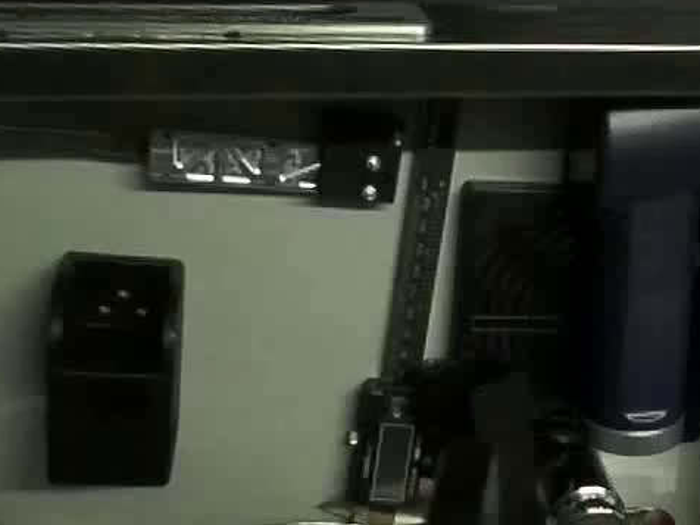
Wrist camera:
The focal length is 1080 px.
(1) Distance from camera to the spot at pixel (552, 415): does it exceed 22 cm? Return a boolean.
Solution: True
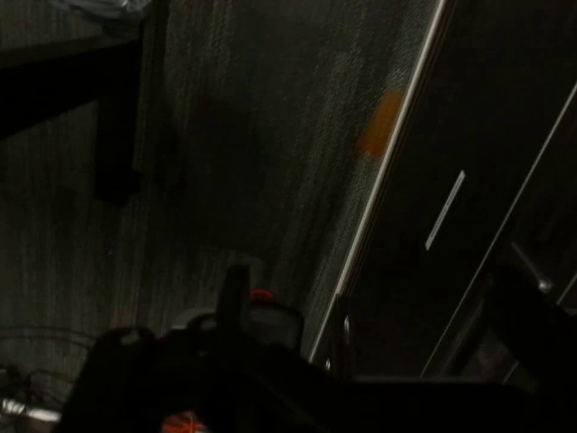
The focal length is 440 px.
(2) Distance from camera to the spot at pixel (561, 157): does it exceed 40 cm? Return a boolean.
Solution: False
